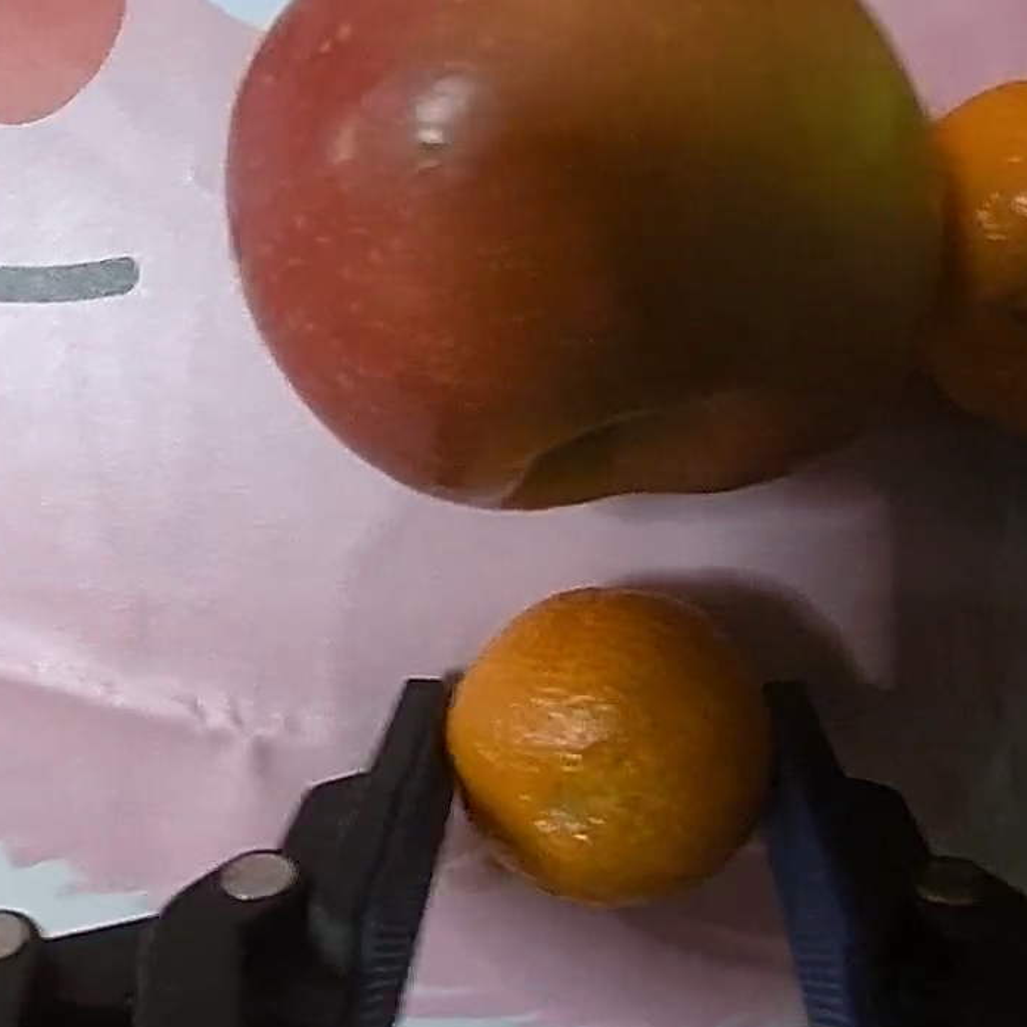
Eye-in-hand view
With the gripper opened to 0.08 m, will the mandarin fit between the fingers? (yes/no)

yes

